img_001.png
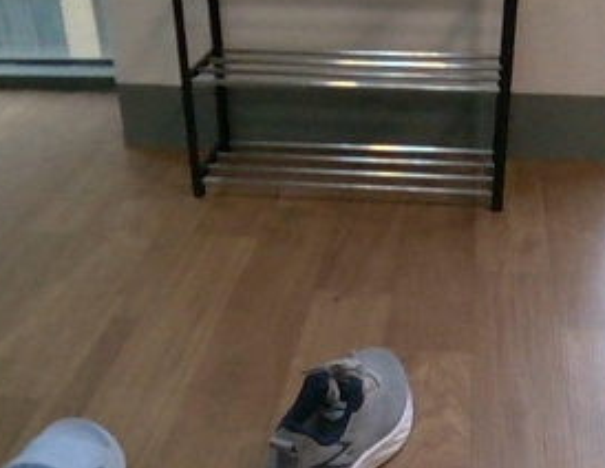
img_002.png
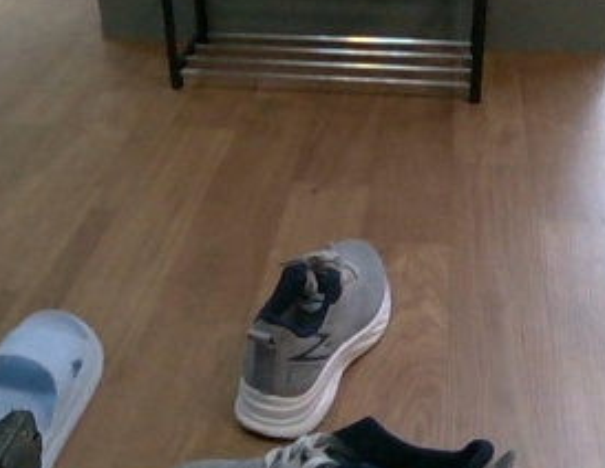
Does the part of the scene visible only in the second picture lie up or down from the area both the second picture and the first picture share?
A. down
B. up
A
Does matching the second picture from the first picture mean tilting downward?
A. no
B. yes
B
